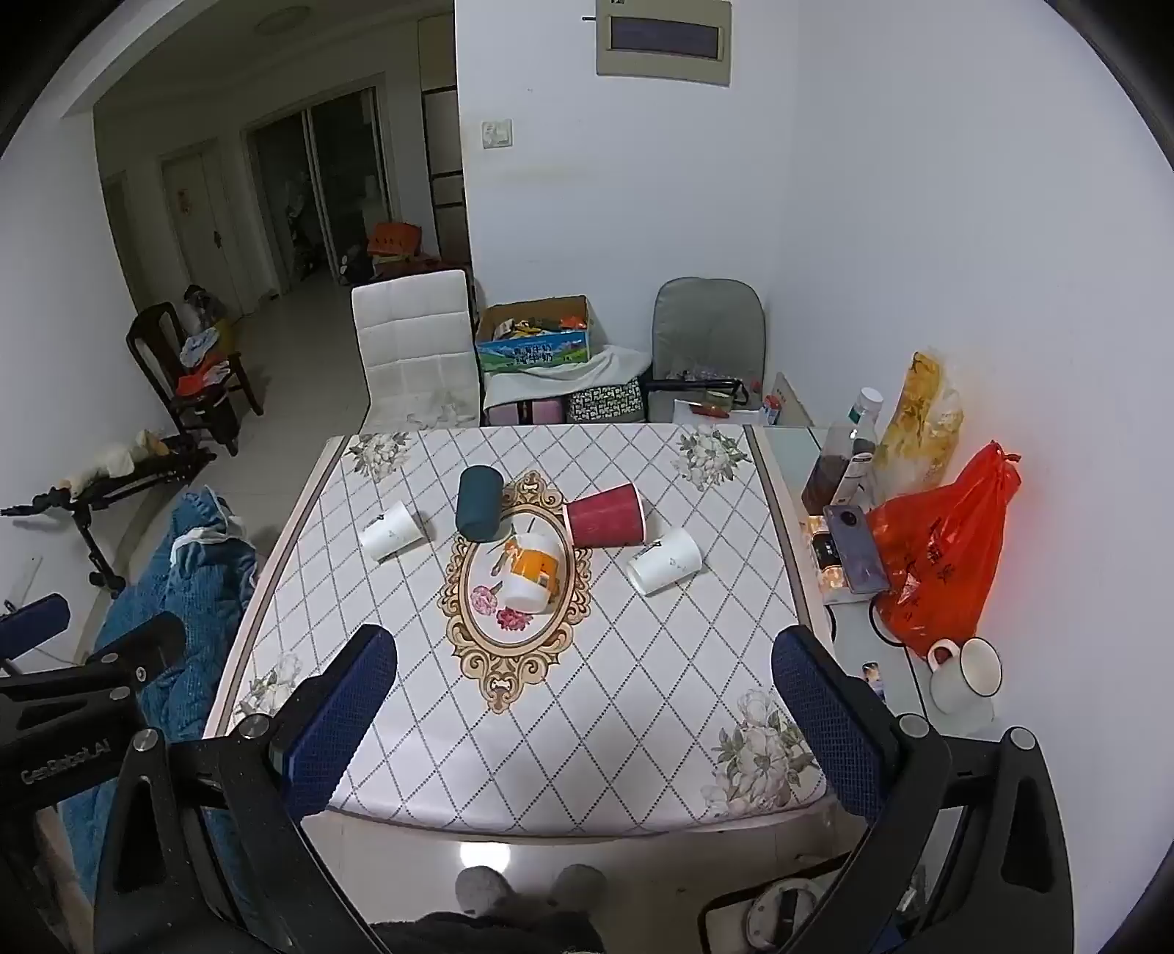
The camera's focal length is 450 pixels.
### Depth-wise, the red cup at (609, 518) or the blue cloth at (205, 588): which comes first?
the red cup

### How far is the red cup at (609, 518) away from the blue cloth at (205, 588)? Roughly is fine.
101 centimeters

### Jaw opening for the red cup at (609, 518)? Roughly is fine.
11 centimeters

